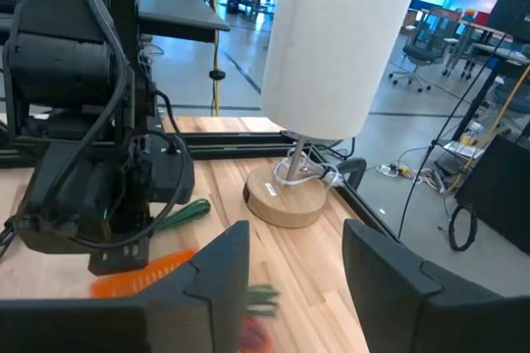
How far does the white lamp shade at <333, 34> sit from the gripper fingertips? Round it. 31 centimetres
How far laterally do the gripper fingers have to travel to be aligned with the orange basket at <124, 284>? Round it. 16 centimetres to the left
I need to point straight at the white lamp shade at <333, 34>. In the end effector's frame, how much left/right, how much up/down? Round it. 6 centimetres to the right and 8 centimetres up
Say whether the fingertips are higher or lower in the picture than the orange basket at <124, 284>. higher
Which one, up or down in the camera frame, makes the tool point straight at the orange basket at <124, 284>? down
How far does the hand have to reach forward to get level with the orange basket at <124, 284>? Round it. 17 centimetres
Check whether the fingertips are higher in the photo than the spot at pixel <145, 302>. yes
